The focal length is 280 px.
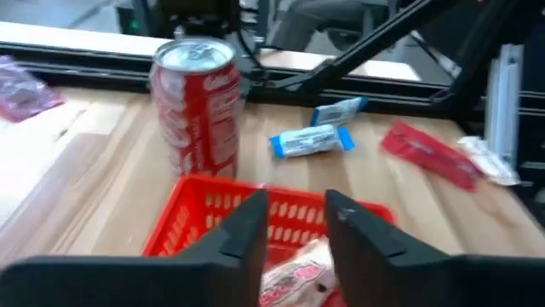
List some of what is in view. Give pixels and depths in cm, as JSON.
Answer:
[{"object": "red-and-white candy", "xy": [293, 277], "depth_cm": 18.0}, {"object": "red tray", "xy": [200, 207], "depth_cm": 20.6}]

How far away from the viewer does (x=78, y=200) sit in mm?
240

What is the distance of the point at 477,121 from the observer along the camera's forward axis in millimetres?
365

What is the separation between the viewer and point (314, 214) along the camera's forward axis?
0.203 metres

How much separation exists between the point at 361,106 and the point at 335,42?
5.462 ft

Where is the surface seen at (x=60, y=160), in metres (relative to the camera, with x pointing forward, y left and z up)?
(0.270, 0.212, -0.005)

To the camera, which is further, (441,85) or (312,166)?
(441,85)

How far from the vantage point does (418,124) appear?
0.377 metres

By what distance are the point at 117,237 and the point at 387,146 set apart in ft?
0.979

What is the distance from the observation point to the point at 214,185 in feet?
0.651

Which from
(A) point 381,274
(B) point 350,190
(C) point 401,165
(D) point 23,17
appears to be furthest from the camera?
(D) point 23,17

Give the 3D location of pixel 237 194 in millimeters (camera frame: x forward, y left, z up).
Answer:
(202, 27, -28)

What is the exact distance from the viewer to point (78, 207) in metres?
0.235

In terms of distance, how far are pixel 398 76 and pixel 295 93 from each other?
212 mm

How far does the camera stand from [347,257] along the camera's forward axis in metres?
0.081

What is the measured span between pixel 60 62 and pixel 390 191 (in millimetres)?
464

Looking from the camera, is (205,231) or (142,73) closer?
(205,231)

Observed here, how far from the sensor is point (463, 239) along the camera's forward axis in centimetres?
25.0
